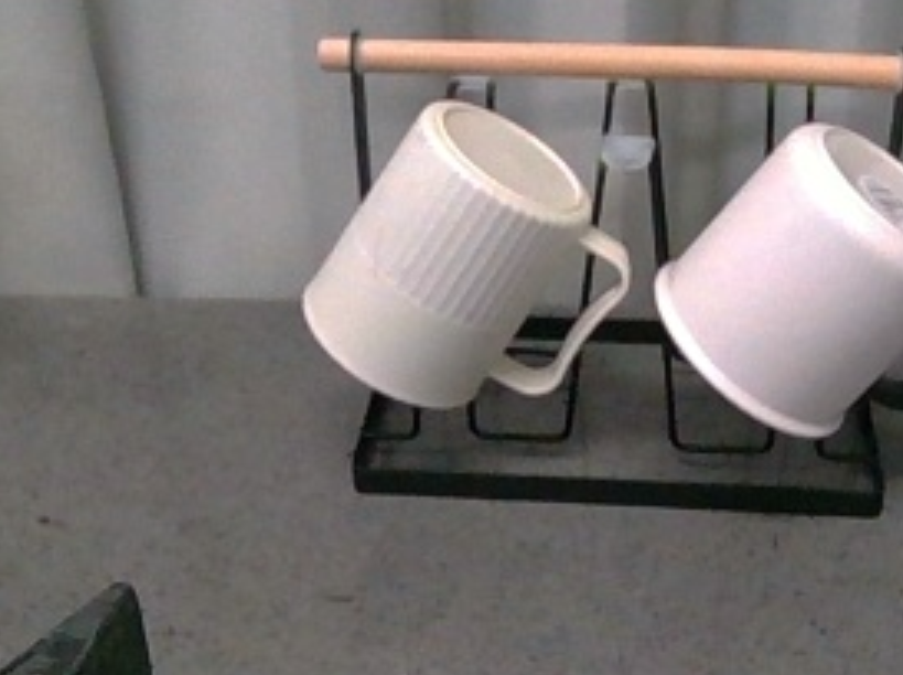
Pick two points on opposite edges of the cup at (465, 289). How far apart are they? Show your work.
Actual size ≈ 11.3 cm
Edge pixels: (395, 395), (555, 155)
Apparent size = sqrt((555 - 395)^2 + (395 - 155)^2) = 288 px
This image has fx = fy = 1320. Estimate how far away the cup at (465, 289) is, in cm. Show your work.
Distance from the camera = focal length * actual size / apparent size = 1320 * 11.3 / 288 = 51.8 cm
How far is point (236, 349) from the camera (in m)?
0.667
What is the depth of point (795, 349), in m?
0.480
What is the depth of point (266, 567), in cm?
52.6
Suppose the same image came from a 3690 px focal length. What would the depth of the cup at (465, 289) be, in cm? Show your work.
Distance from the camera = focal length * actual size / apparent size = 3690 * 11.3 / 288 = 144.8 cm
